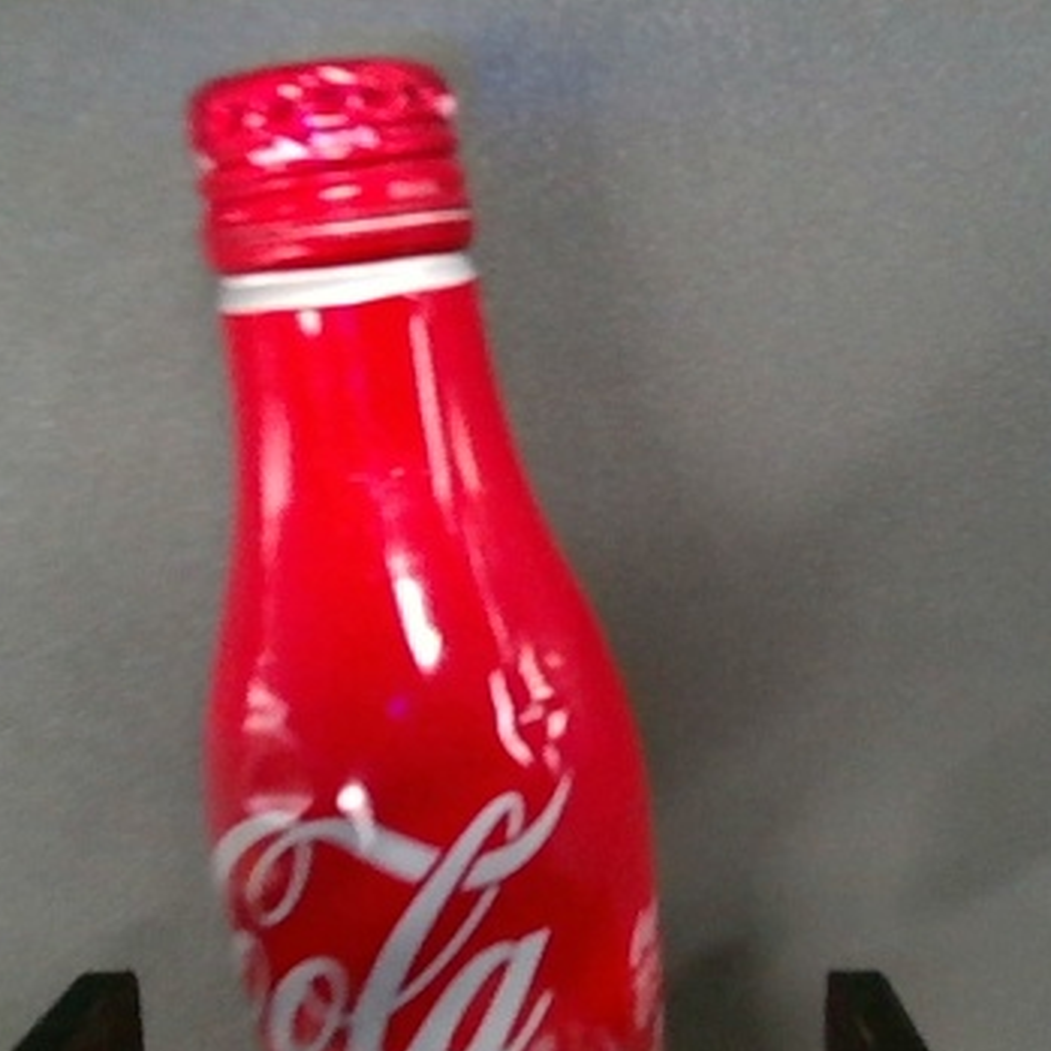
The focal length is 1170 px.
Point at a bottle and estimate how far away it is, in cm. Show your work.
Position in the image: (426, 772)
Endpoints: (208, 717), (616, 677)
Apparent span = sqrt((616 - 208)^2 + (717 - 677)^2) = 410 px
True span ≈ 4.5 cm
Depth = focal length * true span / apparent span = 1170 * 4.5 / 410 = 12.8 cm
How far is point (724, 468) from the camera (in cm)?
14.6
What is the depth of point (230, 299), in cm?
11.8
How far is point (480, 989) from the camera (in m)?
0.122
